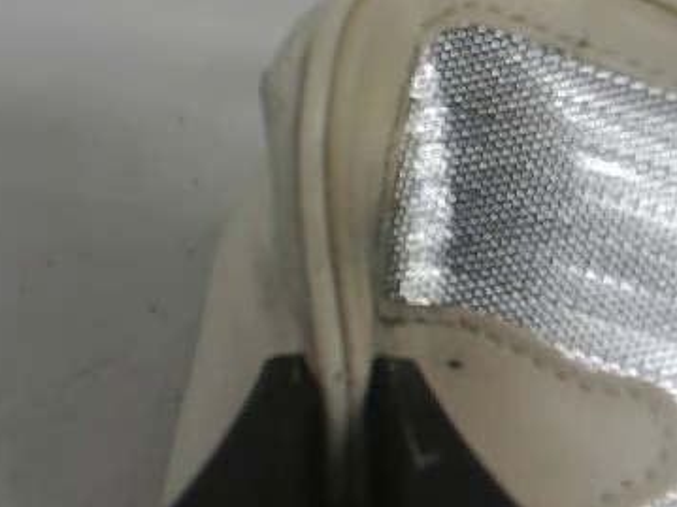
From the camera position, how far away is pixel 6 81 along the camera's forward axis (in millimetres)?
260

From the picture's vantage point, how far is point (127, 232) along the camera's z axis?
10.01 inches

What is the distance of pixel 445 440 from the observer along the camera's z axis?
96mm

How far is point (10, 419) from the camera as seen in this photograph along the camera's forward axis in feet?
0.795

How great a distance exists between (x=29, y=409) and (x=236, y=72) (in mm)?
108

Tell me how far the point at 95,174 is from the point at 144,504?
3.49 inches

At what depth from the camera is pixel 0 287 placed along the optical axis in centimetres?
24.9

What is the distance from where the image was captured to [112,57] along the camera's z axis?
0.263 m

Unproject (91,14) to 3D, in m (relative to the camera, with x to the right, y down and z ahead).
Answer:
(-0.072, -0.070, 0.266)

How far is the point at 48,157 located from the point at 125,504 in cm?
9.5

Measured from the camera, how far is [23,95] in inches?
10.21

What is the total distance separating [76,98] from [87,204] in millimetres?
31

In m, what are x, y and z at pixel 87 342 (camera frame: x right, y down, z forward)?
(-0.067, 0.023, 0.248)

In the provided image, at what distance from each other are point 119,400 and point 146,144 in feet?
0.231

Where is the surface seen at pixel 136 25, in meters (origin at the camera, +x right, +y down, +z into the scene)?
(-0.059, -0.067, 0.266)

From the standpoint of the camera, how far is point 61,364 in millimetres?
246

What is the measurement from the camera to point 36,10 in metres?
0.265
